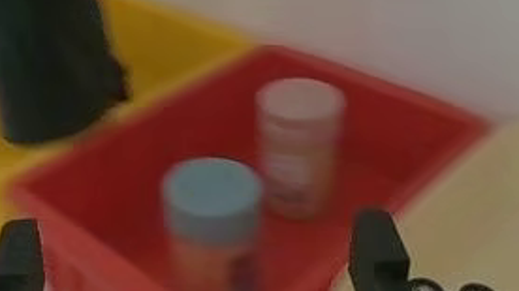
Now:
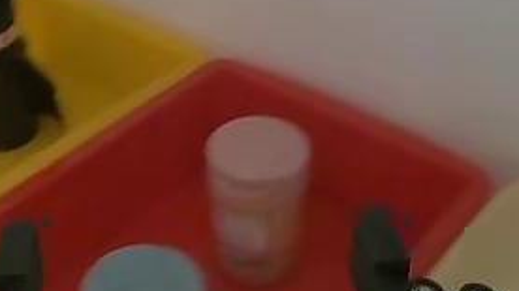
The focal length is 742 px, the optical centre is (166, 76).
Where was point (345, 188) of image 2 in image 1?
[371, 145]
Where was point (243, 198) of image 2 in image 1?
[288, 135]
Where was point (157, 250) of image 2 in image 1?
[222, 160]
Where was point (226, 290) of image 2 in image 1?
[273, 221]
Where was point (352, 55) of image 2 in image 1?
[376, 36]
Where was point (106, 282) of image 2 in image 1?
[183, 179]
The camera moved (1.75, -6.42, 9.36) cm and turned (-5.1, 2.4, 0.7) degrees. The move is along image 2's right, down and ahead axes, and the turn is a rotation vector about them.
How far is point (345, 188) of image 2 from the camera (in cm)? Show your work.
Match in image 1: (371, 145)
Lens distortion: small
Corrected for the turn = (371, 145) rotated by (5.1, -2.4, -0.7) degrees = (338, 76)
Parallax in y = 76 - 188 = -112 px
Pixels from centre = 76 - 76 = 0 px
Depth = (focal length * move down - pixels from centre * move ahead) / parallax = (742 * (-6.42) - 0 * 9.36) / (-112) = (-4763.64 - 0) / (-112) = -4763.64 / (-112) = 42.5 cm
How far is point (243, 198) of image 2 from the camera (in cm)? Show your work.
Match in image 1: (288, 135)
Lens distortion: small
Corrected for the turn = (288, 135) rotated by (5.1, -2.4, -0.7) degrees = (256, 67)
Parallax in y = 67 - 198 = -131 px
Pixels from centre = 67 - 76 = -9 px
Depth = (focal length * move down - pixels from centre * move ahead) / parallax = (742 * (-6.42) - (-9) * 9.36) / (-131) = (-4763.64 - (-84.24)) / (-131) = -4679.4 / (-131) = 35.7 cm
